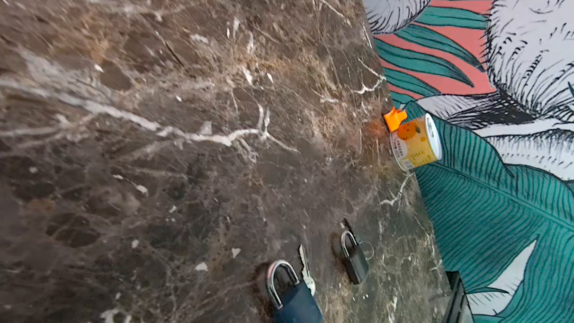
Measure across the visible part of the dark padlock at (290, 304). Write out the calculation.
Real size ≈ 3.4 cm
Edge pixels: (273, 314), (311, 293)
Size in the image = √((311 − 273)² + (314 − 293)²) = 43 px
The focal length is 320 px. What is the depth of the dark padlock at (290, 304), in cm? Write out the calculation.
Distance = focal length × real size ÷ size in the image = 320 × 3.4 ÷ 43 = 25.3 cm
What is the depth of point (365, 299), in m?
0.349
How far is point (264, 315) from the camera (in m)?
0.228
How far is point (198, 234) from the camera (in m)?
0.200
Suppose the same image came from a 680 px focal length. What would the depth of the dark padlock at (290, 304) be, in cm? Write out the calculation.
Distance = focal length × real size ÷ size in the image = 680 × 3.4 ÷ 43 = 53.8 cm
